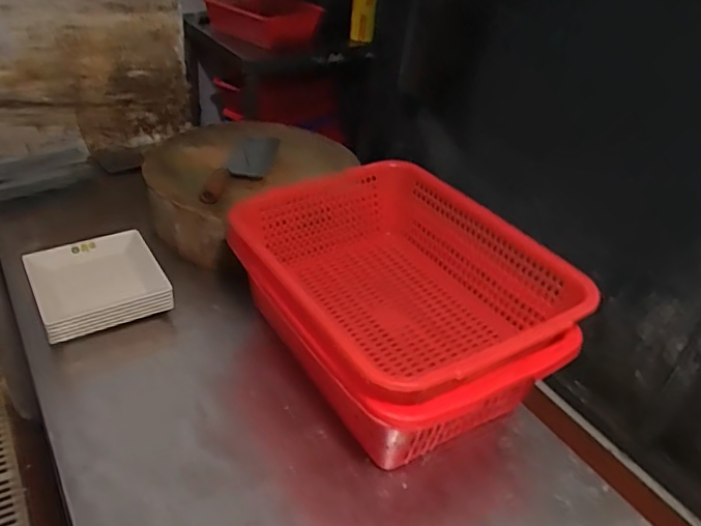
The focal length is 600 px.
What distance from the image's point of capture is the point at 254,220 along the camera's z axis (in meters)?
0.913

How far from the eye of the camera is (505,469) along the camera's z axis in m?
0.784

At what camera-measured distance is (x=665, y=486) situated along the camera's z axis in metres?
1.736

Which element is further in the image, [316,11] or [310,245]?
[316,11]

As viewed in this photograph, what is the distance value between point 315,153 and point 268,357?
1.794 feet

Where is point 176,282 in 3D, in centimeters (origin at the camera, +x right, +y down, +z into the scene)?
(-31.3, 3.5, 106.0)

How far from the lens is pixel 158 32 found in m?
1.290

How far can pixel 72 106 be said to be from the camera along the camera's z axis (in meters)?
1.204

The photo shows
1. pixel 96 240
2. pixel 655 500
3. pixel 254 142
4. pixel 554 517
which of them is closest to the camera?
pixel 554 517

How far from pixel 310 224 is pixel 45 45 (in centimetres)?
60.7

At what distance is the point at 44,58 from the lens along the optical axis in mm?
1095

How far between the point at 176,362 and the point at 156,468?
0.582 ft

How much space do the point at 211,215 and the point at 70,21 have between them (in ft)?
1.538

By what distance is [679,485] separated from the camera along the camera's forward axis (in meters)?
1.715

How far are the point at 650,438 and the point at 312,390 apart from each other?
132.9cm

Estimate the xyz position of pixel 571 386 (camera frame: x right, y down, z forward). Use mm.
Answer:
(677, 382, 1893)

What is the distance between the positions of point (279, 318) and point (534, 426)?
39.2 centimetres

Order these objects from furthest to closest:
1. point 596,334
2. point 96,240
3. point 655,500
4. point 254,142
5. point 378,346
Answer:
point 596,334 → point 655,500 → point 254,142 → point 96,240 → point 378,346

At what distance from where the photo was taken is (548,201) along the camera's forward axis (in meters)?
2.083

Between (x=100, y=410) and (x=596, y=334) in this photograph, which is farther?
(x=596, y=334)

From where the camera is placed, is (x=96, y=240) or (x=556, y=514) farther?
(x=96, y=240)

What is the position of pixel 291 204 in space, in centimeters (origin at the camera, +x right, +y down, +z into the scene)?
(-9.4, -9.3, 94.8)

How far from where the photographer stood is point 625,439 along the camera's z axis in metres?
1.792
